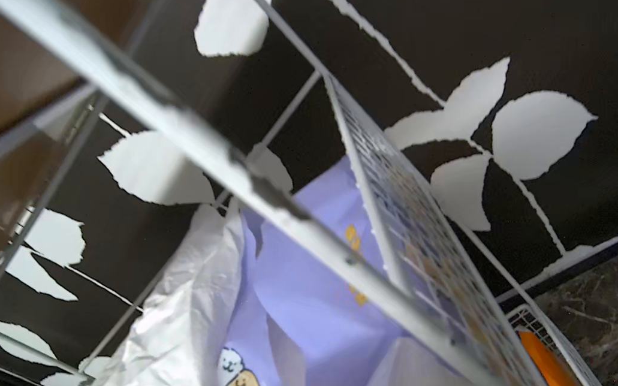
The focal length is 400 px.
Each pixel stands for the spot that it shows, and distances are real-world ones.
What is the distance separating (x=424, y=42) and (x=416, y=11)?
0.071ft

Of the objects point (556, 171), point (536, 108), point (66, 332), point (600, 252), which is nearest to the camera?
point (536, 108)

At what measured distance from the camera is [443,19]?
0.31m

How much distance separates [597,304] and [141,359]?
1.290 feet

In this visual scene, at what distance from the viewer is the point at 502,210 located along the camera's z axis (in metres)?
0.39

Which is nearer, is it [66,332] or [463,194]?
[463,194]

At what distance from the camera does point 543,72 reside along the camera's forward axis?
0.32m

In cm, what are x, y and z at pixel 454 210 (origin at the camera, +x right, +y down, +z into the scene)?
(14.5, 1.9, 39.9)

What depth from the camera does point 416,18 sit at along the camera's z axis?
0.31 m

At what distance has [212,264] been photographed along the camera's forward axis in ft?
0.53

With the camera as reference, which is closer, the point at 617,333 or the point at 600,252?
the point at 617,333

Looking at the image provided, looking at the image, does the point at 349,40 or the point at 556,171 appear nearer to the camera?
the point at 349,40

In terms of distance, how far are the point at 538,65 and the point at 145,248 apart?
406 mm

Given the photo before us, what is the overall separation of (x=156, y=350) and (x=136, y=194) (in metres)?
0.30

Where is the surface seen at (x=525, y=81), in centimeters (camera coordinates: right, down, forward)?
(17.1, -7.8, 32.8)

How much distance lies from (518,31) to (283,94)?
179 millimetres

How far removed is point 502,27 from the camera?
31.0 centimetres

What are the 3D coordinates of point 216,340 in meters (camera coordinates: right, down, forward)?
(-0.032, 0.049, 0.136)

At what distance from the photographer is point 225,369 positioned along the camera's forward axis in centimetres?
13.0

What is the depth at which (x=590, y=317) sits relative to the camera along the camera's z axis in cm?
34.9

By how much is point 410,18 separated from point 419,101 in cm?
5.9

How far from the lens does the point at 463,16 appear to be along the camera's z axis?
30.9 cm

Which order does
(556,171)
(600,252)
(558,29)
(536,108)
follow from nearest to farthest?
(558,29), (536,108), (556,171), (600,252)
